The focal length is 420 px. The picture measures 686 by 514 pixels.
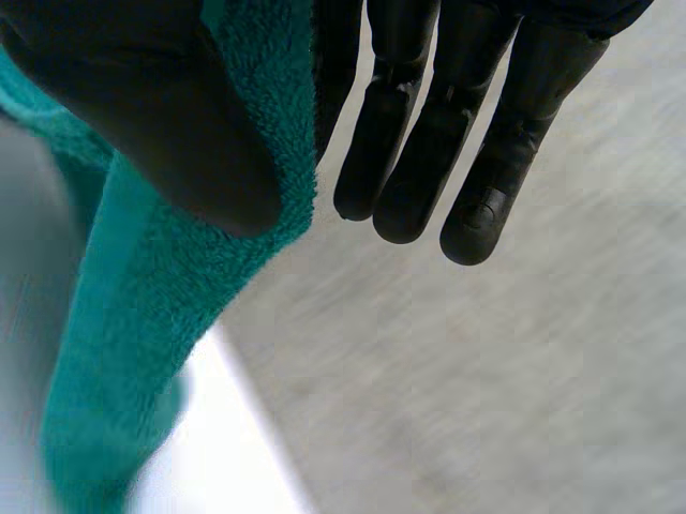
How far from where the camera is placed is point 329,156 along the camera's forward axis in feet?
2.221

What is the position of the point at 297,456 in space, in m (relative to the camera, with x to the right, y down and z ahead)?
(-0.055, 0.269, 0.555)

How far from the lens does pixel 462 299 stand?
1.787 feet

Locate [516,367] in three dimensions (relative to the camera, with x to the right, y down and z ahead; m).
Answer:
(0.211, 0.136, 0.501)

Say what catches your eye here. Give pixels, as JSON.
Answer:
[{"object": "teal towel", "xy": [140, 321]}]

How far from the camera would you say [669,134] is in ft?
1.706

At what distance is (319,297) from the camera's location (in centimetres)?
61.2

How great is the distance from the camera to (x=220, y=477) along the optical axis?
0.463 meters

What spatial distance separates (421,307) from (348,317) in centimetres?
10.1

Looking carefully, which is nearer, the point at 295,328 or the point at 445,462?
the point at 445,462

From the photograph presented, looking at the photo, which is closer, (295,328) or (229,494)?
(229,494)

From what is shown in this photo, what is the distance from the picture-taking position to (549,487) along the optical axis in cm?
45.6

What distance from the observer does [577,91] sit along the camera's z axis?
575 millimetres

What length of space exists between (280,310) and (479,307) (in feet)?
0.922

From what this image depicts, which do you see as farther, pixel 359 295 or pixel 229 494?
pixel 359 295

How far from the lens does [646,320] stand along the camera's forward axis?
47.2 cm

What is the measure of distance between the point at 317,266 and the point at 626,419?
0.417 m

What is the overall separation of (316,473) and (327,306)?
0.714ft
